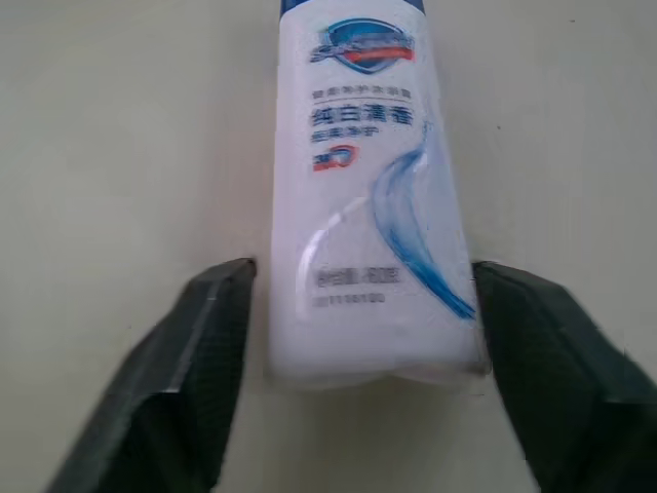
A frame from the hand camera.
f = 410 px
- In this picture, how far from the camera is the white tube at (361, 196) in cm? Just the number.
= 8.7
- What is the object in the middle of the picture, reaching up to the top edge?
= A white plastic bottle
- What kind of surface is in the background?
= A plain, pale off-white surface
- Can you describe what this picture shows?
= A white plastic bottle with a blue swoosh and Chinese text on its label lies on a pale surface between two black gripper fingers.
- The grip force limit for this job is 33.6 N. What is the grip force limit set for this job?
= The grip force limit is 33.6 N.
